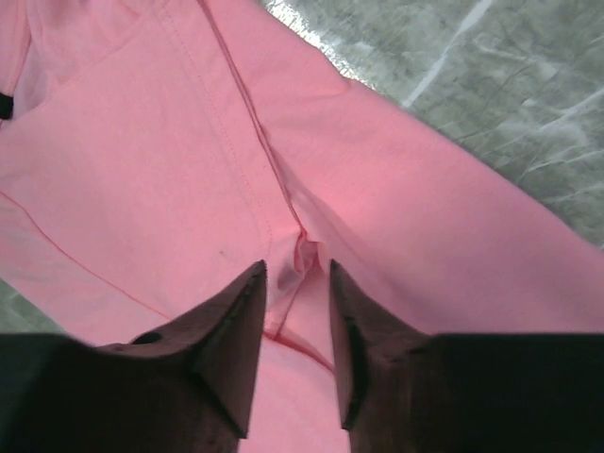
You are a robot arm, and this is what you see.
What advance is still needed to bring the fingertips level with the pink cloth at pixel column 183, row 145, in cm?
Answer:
8.1 centimetres in the pointing direction.
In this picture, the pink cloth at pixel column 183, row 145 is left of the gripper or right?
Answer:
Left!
